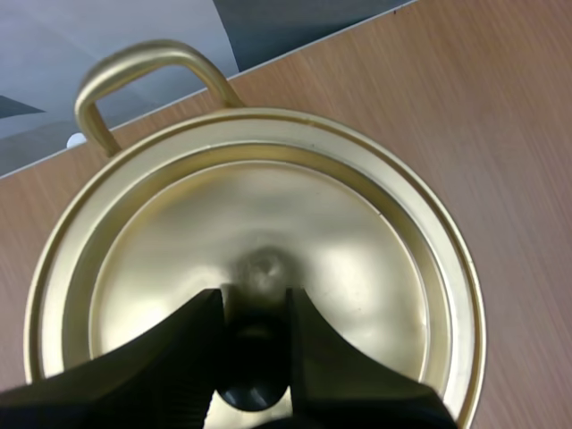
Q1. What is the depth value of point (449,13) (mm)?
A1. 209 mm

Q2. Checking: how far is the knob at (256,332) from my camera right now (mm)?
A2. 119 mm

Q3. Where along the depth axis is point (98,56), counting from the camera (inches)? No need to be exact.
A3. 7 in

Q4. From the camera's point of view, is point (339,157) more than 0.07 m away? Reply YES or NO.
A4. YES

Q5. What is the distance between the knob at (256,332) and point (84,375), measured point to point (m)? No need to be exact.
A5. 0.06 m

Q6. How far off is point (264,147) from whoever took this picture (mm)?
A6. 140 mm

